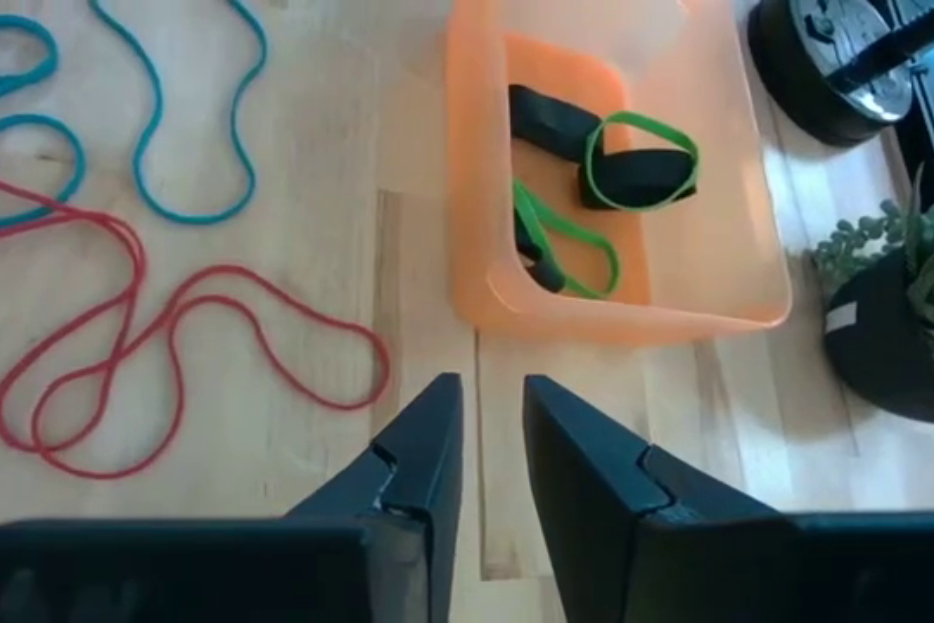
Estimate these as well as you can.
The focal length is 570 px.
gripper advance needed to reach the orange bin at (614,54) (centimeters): 25
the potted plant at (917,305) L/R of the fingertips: right
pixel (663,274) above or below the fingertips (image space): above
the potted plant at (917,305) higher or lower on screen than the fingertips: higher
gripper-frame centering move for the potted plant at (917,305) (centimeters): right: 21 / down: 4
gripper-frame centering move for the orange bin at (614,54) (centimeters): right: 8 / up: 8
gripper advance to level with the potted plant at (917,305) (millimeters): 152
